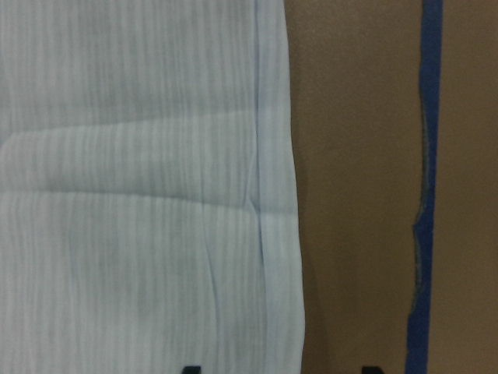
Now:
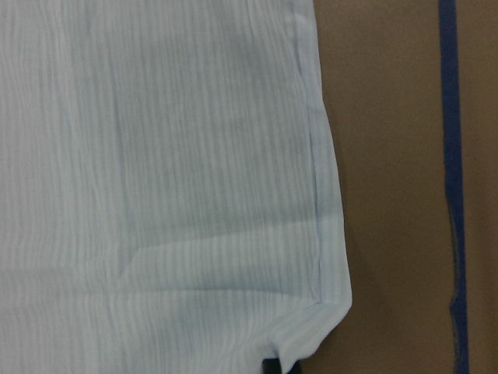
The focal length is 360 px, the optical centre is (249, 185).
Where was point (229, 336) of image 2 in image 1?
[130, 254]
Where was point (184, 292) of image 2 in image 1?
[72, 194]
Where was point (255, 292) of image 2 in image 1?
[169, 198]
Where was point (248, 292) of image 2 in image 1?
[159, 196]
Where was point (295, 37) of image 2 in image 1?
out of view
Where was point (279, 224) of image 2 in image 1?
[207, 112]
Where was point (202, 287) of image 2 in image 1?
[98, 188]
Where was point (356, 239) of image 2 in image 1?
[305, 137]
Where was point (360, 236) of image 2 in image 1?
[310, 133]
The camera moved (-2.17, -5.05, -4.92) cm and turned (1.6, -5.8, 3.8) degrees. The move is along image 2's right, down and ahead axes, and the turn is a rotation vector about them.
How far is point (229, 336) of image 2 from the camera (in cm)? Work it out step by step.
Same point in image 1: (130, 254)
Lens distortion: small
Corrected for the turn = (130, 254) rotated by (-1.6, 5.8, -3.8) degrees = (174, 269)
Disparity in y = 269 - 336 = -67 px
Pixels from centre = 269 - 185 = 84 px
Depth = (focal length × move down - pixels from centre × move ahead) / disparity = (360 × (-5.05) - 84 × (-4.92)) / (-67) = (-1818 - (-413.28)) / (-67) = -1404.72 / (-67) = 21.0 cm
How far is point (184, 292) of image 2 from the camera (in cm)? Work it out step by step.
Same point in image 1: (72, 194)
Lens distortion: small
Corrected for the turn = (72, 194) rotated by (-1.6, 5.8, -3.8) degrees = (116, 214)
Disparity in y = 214 - 292 = -78 px
Pixels from centre = 214 - 185 = 29 px
Depth = (focal length × move down - pixels from centre × move ahead) / disparity = (360 × (-5.05) - 29 × (-4.92)) / (-78) = (-1818 - (-142.68)) / (-78) = -1675.32 / (-78) = 21.5 cm
